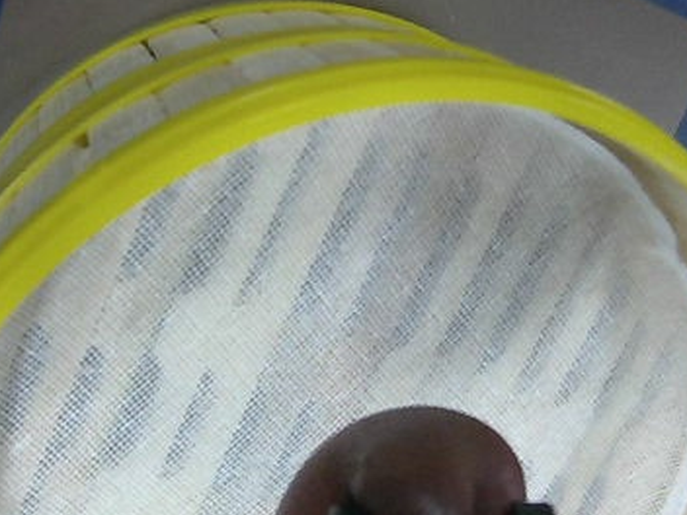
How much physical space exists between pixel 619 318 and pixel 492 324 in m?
0.037

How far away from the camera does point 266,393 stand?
0.237m

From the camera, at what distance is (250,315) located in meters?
0.228

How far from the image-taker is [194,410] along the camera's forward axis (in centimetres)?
23.3

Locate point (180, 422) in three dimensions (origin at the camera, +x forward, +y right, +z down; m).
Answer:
(0.233, -0.041, 0.042)

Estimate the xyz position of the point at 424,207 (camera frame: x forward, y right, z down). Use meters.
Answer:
(0.228, 0.021, -0.013)

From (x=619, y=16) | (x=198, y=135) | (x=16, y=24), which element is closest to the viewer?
(x=198, y=135)

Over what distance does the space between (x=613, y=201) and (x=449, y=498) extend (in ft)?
0.388

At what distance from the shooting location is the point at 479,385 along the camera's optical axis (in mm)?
253

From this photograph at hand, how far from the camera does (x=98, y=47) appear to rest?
0.273 m

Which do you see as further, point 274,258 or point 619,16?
point 619,16

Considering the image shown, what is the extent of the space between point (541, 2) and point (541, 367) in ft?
0.426

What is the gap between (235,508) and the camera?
247mm

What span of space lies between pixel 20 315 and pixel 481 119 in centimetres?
11.4

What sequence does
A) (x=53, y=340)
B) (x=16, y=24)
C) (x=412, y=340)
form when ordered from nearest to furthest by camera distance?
1. (x=53, y=340)
2. (x=412, y=340)
3. (x=16, y=24)

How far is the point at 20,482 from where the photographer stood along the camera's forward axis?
21.7 centimetres

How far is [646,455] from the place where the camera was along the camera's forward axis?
0.268m

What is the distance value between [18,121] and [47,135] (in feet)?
0.186

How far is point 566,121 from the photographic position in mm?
214

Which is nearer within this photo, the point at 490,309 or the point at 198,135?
the point at 198,135

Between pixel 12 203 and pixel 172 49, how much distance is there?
0.078 metres

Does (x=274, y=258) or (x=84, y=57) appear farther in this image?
(x=84, y=57)

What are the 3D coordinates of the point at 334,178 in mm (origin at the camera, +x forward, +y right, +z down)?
(219, -2, -19)
